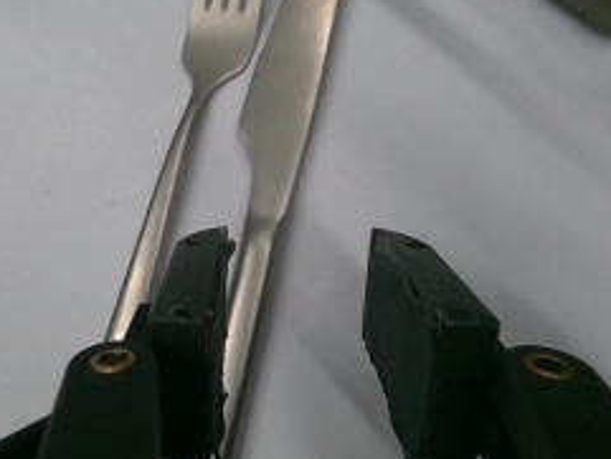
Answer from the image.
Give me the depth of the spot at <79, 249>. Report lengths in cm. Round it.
16 centimetres

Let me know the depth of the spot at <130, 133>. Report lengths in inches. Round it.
7 inches

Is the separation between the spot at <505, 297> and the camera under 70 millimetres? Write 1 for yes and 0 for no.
0

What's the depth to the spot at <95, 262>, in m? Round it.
0.16 metres

